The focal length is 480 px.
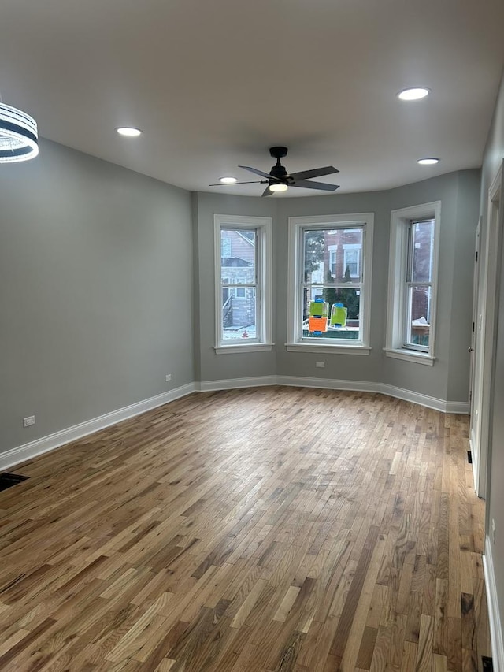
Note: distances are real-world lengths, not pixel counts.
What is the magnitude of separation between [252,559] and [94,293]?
10.2ft

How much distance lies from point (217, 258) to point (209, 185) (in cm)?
101

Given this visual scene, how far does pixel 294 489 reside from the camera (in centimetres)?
354

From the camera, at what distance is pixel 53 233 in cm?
425

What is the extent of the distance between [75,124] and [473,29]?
9.22 ft

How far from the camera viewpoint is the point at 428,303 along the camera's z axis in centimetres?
603

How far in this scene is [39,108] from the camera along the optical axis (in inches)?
133

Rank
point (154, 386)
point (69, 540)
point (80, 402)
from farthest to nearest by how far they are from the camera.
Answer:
1. point (154, 386)
2. point (80, 402)
3. point (69, 540)

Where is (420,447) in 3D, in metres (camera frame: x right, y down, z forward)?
(1.56, 1.04, 4.44)

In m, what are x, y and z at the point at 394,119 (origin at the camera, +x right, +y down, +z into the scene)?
(1.05, -1.60, 3.55)

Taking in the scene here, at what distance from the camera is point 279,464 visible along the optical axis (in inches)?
159

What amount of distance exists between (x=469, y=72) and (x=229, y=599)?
10.3ft

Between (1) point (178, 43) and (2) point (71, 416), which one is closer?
(1) point (178, 43)

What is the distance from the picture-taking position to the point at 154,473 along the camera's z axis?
12.5ft

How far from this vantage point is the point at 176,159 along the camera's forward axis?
4727 mm

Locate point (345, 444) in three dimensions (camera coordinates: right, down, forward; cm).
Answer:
(88, 103, 455)

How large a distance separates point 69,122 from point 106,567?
3141mm

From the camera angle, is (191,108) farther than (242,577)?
Yes

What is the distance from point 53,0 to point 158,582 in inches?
109

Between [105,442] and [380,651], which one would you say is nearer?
[380,651]

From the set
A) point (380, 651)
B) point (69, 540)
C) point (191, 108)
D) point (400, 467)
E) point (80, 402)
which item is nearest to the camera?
point (380, 651)

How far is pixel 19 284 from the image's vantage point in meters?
3.92

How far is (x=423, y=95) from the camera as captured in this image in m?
3.10
